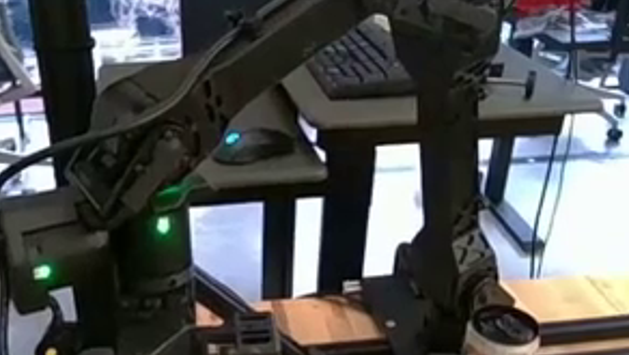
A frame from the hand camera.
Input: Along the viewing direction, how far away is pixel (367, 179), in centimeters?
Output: About 110.8 cm from the camera.
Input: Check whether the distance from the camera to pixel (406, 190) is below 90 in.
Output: no
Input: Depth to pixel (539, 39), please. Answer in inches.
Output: It's about 102.4 in away.
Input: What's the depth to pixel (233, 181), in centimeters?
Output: I'd estimate 103.8 cm.
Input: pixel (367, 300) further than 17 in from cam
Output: yes
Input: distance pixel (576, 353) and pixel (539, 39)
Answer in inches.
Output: I get 77.9 in.
